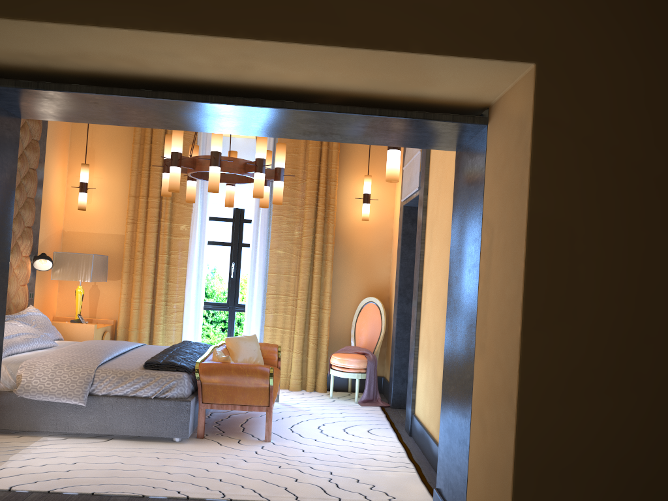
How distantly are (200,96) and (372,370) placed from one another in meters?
4.25

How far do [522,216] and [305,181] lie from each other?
4.77 meters

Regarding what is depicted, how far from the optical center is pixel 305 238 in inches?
264

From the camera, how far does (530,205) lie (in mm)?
2179

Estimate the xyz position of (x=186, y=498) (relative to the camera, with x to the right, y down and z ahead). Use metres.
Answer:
(-0.86, 1.37, 3.37)

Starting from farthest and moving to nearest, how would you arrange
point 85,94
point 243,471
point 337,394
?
1. point 337,394
2. point 243,471
3. point 85,94

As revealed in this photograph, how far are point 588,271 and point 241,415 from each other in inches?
155

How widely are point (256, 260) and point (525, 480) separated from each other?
5.02 m

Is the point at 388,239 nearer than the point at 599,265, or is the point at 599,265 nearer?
the point at 599,265

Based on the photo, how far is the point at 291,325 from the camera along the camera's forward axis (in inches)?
266

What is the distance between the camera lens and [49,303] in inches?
259

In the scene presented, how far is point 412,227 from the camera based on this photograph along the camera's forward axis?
6.19 metres

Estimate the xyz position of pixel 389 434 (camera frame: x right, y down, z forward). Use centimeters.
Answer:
(49, 150, 503)

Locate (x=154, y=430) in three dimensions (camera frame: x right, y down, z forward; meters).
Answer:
(-1.36, 1.27, 4.38)

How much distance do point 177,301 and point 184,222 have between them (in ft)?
3.02

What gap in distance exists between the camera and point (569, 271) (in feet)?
7.16

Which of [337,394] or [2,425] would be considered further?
[337,394]

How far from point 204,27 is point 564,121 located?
1.40 meters

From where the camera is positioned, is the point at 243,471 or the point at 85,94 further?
the point at 243,471

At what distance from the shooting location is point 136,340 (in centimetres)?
661

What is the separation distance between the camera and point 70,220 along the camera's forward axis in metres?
6.80

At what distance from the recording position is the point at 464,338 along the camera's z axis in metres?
2.90

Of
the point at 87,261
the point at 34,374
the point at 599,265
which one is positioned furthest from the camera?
the point at 87,261
